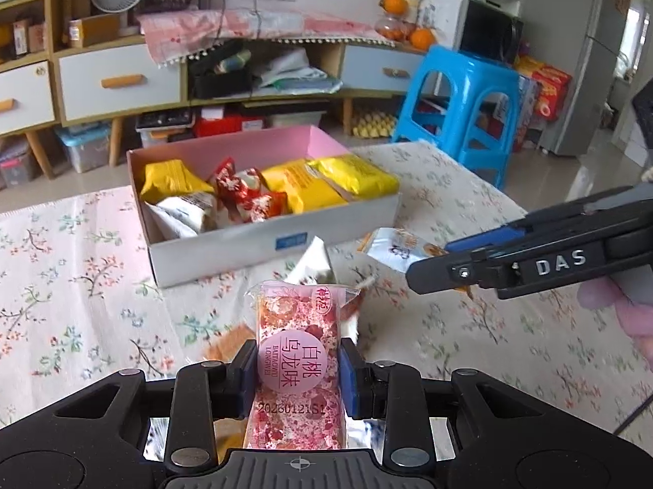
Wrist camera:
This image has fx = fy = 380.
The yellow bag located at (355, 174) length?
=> It comes to about 7.7 centimeters.
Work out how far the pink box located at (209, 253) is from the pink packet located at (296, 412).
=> It's about 20.2 centimeters.
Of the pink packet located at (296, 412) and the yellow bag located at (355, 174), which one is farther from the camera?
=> The yellow bag sits farther back.
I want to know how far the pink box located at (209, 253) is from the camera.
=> The pink box located at (209, 253) sits about 30.6 centimeters away.
